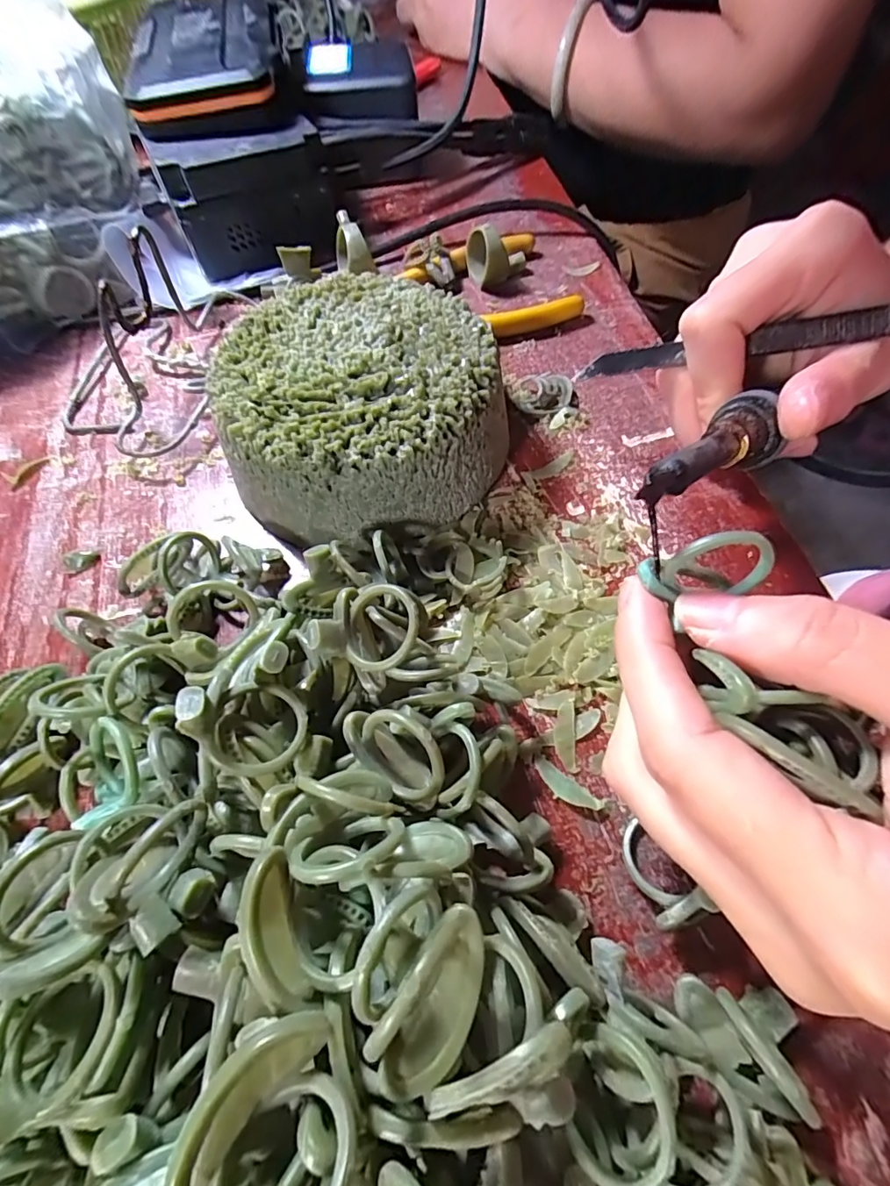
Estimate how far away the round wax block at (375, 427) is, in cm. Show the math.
Edges: (211, 410), (507, 410)
Physical size ~ 11.0 cm
Size in pixels = 507 - 211 = 296 px
Focal length ~ 500 px
Depth = focal length * physical size / size in pixels = 500 * 11.0 / 296 = 18.6 cm
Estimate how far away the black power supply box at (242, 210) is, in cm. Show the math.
Edges: (173, 213), (329, 174)
Physical size ~ 8.1 cm
Size in pixels = sqrt((329 - 173)**2 + (213 - 174)**2) = 161 px
Depth = focal length * physical size / size in pixels = 500 * 8.1 / 161 = 25.2 cm
